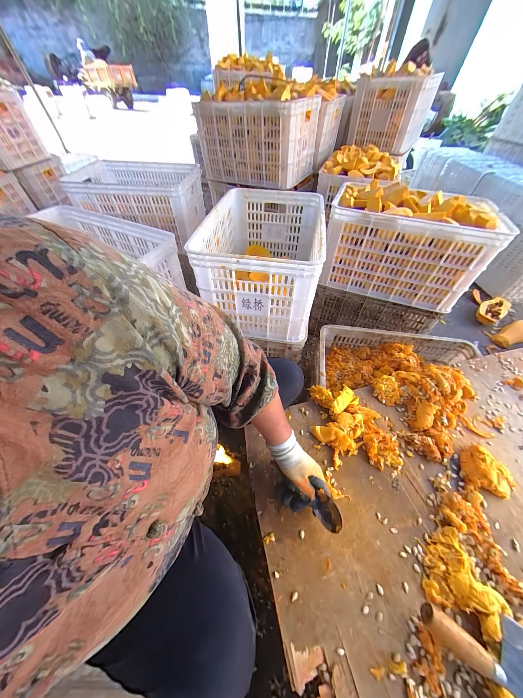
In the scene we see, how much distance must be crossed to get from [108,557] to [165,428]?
0.334 ft

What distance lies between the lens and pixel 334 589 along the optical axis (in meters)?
0.375

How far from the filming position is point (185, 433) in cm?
23.7

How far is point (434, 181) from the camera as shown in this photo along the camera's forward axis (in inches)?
65.01

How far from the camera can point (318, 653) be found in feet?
1.096

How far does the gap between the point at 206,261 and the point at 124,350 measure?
0.464 m

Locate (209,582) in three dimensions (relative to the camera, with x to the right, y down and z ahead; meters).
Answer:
(-0.069, 0.307, 0.294)

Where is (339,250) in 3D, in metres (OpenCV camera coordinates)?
(0.278, -0.347, 0.791)

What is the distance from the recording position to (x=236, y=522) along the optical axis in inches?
26.16

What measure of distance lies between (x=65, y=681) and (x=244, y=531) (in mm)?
404

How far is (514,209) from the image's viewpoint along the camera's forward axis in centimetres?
116.7

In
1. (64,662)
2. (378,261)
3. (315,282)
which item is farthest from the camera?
(378,261)

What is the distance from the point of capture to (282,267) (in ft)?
1.772

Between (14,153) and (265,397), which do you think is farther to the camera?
(14,153)

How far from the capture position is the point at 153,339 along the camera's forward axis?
0.172m

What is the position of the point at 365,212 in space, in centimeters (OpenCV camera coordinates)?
(31.8, -41.6, 68.0)

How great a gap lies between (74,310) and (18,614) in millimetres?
194

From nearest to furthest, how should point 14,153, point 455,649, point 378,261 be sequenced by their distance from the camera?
1. point 455,649
2. point 378,261
3. point 14,153

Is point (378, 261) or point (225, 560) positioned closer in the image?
point (225, 560)

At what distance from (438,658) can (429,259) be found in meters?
0.876

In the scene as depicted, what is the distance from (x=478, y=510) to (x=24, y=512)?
66.8cm

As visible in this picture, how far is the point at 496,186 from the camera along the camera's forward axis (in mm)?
1205

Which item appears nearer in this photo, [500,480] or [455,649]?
[455,649]
